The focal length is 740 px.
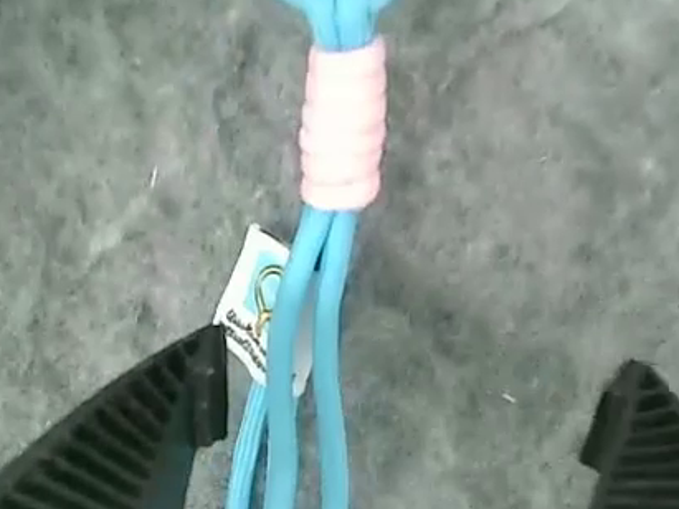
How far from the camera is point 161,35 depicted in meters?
0.16

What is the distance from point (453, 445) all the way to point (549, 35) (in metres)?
0.10

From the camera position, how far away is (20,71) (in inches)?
6.20

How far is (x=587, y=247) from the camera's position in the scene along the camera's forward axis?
181mm

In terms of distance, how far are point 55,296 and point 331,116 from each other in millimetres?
79

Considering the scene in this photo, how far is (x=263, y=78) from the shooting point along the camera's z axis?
165mm

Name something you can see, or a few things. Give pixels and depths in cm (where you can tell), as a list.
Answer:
- small white tag (260, 316)
- pink wrap (342, 126): 13.2 cm

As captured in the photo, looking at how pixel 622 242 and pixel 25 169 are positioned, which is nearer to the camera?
pixel 25 169

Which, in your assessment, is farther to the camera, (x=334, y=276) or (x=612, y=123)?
(x=612, y=123)

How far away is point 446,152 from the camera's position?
17.3 cm

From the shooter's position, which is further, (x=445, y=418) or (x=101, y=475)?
(x=445, y=418)

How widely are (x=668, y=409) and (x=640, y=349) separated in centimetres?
7.9

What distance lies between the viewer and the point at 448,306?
0.18 meters

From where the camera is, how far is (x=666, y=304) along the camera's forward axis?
186 millimetres

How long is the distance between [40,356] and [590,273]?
0.13m

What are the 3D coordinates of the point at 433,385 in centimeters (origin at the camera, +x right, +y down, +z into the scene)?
(2.2, 3.1, 18.0)

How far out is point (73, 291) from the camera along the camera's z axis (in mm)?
166

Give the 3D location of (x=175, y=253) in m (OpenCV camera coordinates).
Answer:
(-0.037, 0.000, 0.168)
